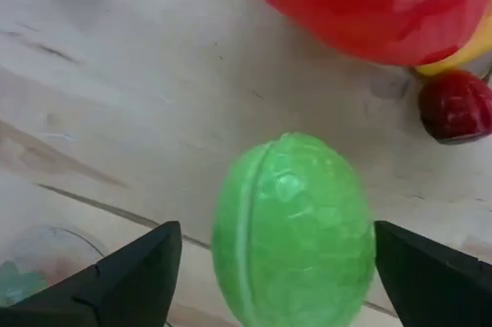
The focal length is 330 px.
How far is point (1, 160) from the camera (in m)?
0.135
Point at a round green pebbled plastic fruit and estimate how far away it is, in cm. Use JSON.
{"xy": [293, 244], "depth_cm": 8.4}
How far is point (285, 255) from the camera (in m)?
0.084
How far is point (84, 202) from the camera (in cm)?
13.6
